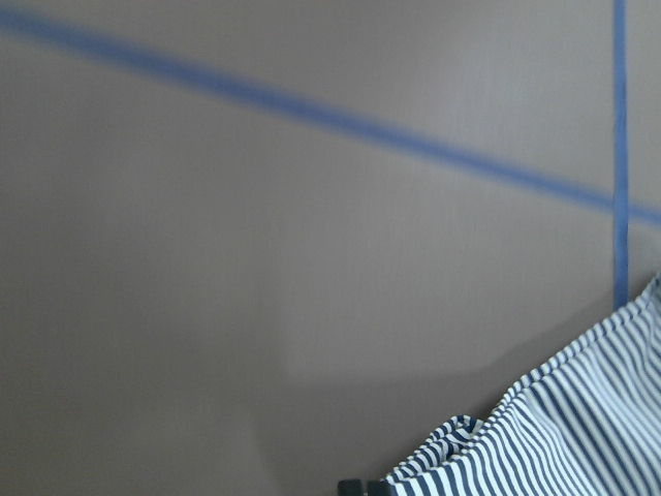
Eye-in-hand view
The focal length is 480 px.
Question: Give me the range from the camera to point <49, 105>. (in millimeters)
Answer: 230

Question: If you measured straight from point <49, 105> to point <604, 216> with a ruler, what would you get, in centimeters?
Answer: 31.2

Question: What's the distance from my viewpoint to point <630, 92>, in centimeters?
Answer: 32.1

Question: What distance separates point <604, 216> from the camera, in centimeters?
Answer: 29.2

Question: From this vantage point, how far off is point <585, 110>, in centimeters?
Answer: 30.8

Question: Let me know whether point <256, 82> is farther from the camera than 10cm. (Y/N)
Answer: Y

